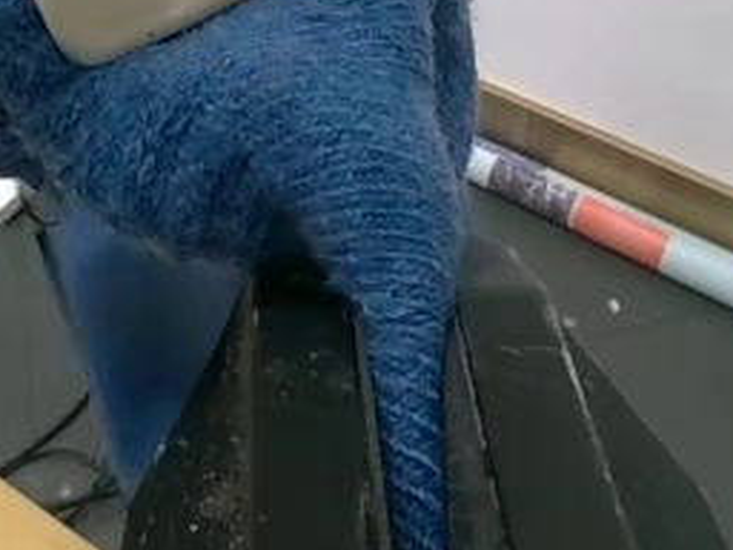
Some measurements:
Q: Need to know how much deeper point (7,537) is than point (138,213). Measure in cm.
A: roughly 16.6 centimetres
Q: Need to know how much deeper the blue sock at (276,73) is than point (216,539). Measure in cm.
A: roughly 2.3 centimetres
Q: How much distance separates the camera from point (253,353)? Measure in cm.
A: roughly 7.2 centimetres
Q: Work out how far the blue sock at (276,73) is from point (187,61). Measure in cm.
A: roughly 0.8 centimetres
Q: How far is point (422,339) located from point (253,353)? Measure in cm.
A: roughly 1.1 centimetres
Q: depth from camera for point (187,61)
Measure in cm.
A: roughly 8.9 centimetres
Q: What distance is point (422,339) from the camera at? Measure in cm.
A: roughly 7.4 centimetres
